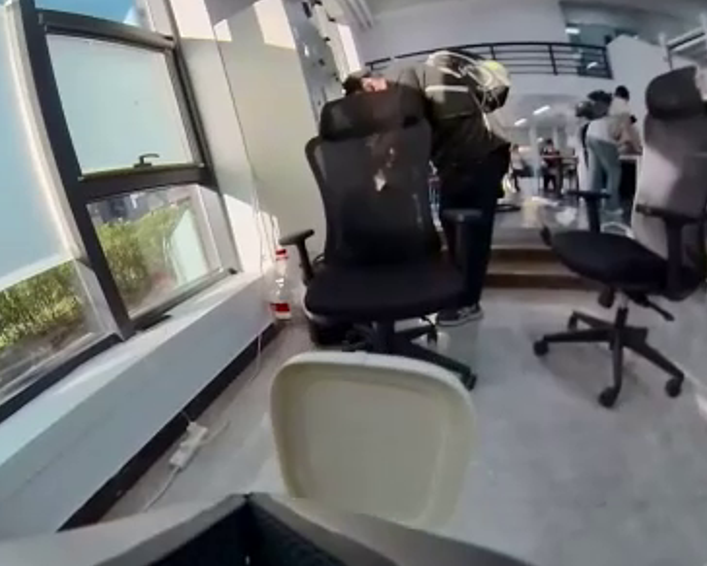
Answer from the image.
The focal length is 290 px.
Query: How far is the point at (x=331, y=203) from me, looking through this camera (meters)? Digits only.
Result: 1.228
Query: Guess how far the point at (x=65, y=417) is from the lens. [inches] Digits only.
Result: 18.5
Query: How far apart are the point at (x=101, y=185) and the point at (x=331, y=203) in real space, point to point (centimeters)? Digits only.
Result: 94.7
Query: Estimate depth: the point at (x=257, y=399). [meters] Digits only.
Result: 1.083
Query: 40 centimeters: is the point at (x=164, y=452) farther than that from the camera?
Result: yes
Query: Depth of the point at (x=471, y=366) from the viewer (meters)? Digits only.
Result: 1.221
